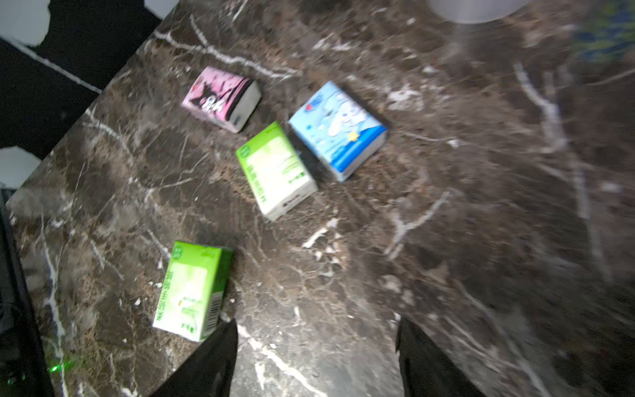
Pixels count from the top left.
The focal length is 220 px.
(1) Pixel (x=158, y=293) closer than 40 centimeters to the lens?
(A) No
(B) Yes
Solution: (B) Yes
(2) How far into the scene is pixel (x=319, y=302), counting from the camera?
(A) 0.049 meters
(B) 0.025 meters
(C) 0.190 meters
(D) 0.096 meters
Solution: (C) 0.190 meters
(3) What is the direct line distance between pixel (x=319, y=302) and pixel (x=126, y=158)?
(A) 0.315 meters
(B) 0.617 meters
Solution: (A) 0.315 meters
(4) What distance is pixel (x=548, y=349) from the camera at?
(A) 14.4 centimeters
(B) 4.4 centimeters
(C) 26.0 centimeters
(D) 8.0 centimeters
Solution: (A) 14.4 centimeters
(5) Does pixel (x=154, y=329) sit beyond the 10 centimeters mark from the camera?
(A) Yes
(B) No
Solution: (A) Yes
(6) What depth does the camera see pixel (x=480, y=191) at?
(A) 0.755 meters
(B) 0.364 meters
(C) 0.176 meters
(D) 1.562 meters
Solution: (C) 0.176 meters
